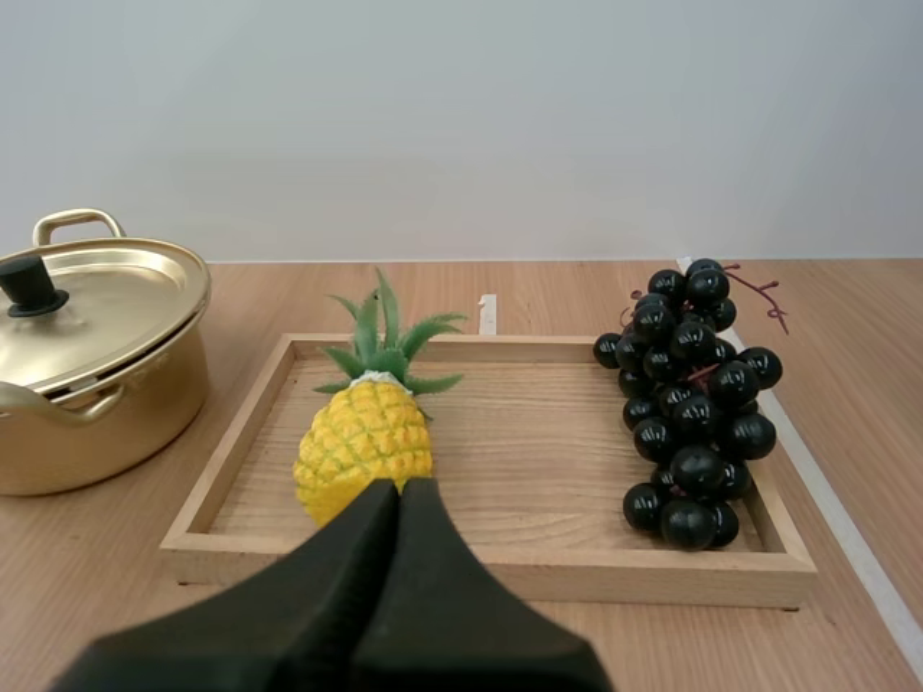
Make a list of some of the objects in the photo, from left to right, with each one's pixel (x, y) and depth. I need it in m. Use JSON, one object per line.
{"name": "gold pot", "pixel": [103, 362], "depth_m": 0.252}
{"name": "yellow toy pineapple", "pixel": [372, 427], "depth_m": 0.223}
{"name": "wooden tray", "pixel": [535, 457], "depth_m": 0.284}
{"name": "black grape bunch", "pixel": [691, 411], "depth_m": 0.245}

